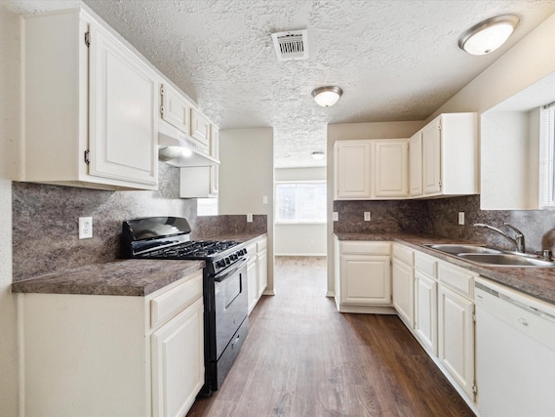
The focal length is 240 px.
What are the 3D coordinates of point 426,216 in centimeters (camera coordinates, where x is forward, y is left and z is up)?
(316, -198, -10)

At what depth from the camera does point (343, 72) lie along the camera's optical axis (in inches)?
83.0

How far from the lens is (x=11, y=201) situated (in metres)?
1.12

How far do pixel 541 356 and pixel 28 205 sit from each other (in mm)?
2317

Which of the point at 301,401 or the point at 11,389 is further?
the point at 301,401

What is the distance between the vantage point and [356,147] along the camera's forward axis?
120 inches

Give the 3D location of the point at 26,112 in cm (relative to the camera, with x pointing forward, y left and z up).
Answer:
(114, 114, 43)

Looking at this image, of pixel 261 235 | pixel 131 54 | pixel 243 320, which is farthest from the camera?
pixel 261 235

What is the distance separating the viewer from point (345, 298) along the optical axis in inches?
110

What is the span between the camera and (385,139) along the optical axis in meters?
3.11

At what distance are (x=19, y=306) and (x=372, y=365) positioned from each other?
221 cm

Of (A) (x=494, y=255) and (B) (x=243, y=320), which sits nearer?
(A) (x=494, y=255)

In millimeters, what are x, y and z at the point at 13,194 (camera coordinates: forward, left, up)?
(1122, 1185, 61)

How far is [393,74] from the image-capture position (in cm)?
213

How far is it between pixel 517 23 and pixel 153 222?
292 centimetres

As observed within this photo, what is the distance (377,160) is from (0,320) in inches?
130

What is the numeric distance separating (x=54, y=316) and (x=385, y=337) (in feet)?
8.17

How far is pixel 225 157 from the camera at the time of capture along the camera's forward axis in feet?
12.1

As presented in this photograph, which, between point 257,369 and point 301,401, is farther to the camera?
point 257,369

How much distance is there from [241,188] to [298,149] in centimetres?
180

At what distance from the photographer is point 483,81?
6.74 feet

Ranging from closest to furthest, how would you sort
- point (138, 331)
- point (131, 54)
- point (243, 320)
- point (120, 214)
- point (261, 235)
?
point (138, 331)
point (131, 54)
point (120, 214)
point (243, 320)
point (261, 235)

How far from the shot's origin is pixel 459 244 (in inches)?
82.4
